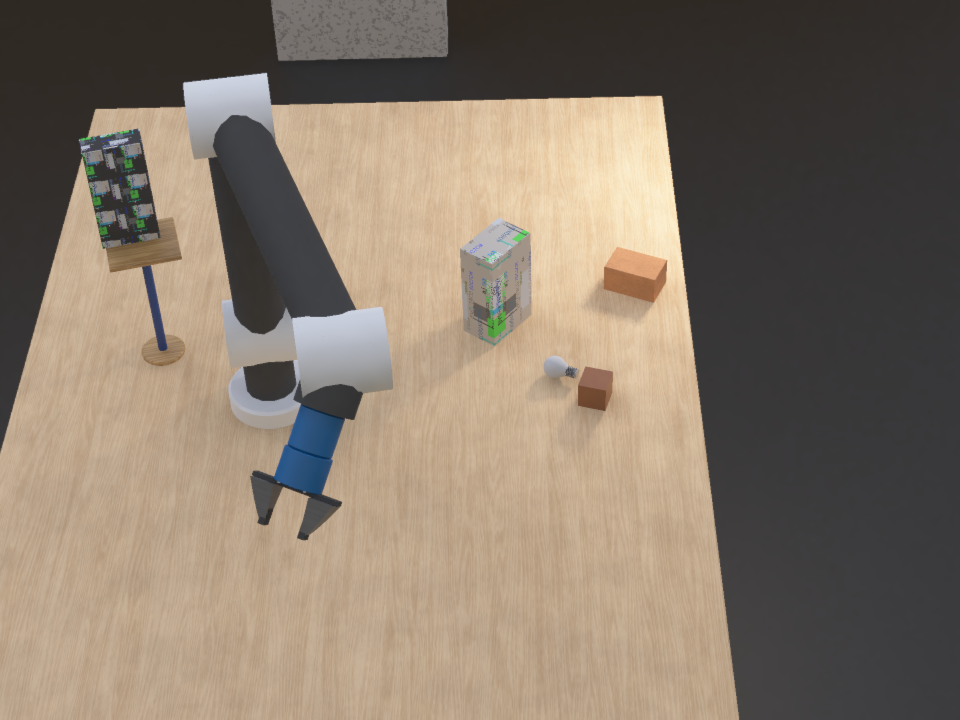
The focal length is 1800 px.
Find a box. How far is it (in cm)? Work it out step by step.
Pixel: (496, 281)
Opposite edges: (495, 220), (496, 344)
Size in the image = sqrt((496 - 495)^2 + (344 - 220)^2) = 124 px
True size ≈ 19.4 cm
Distance from the camera = focal length * true size / size in the image = 1800 * 19.4 / 124 = 281.6 cm
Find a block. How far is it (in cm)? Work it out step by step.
Pixel: (595, 388)
Opposite edges: (591, 408), (599, 369)
Size in the image = sqrt((599 - 591)^2 + (408 - 369)^2) = 40 px
True size ≈ 6.0 cm
Distance from the camera = focal length * true size / size in the image = 1800 * 6.0 / 40 = 270.0 cm
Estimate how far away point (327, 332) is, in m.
2.108
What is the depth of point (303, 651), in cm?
239.1
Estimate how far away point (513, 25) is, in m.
4.723
